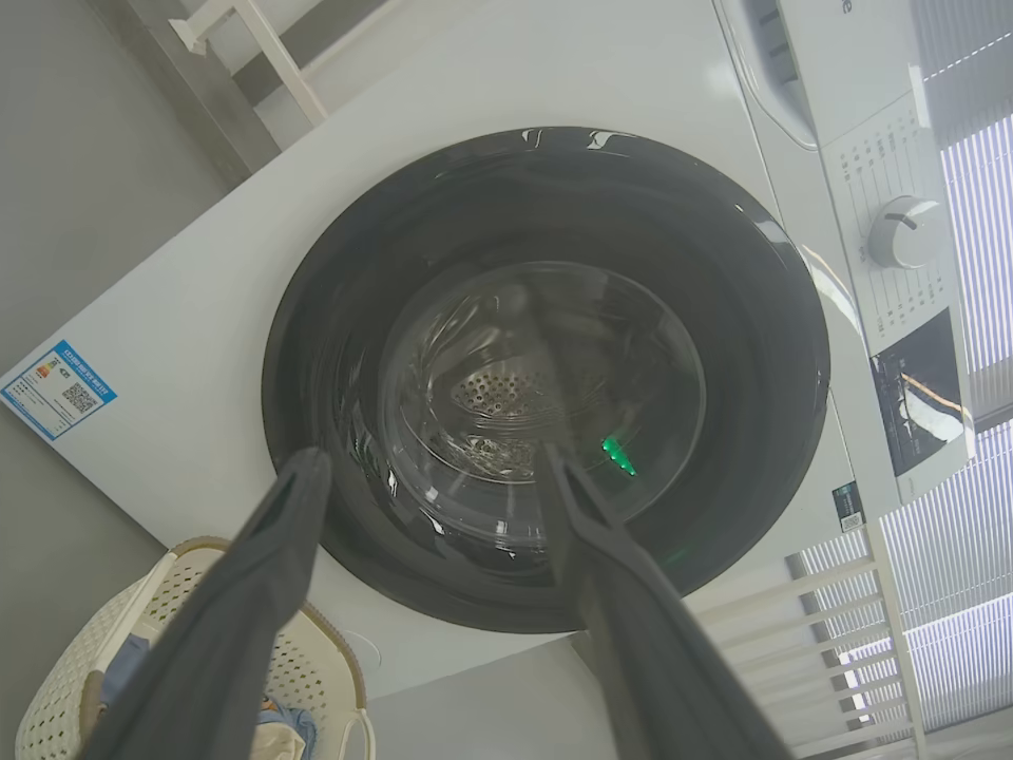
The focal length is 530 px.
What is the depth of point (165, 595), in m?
0.50
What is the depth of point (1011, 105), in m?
1.03
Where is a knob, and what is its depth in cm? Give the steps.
Location: (908, 235)
Opposite edges: (904, 268), (913, 196)
Size in pixels = sqrt((913 - 904)^2 + (268 - 196)^2) = 73 px
Physical size ≈ 5.3 cm
Depth = focal length * physical size / size in pixels = 530 * 5.3 / 73 = 38.5 cm
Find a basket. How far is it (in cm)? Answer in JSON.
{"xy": [312, 684], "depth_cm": 56.2}
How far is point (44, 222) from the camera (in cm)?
65.4
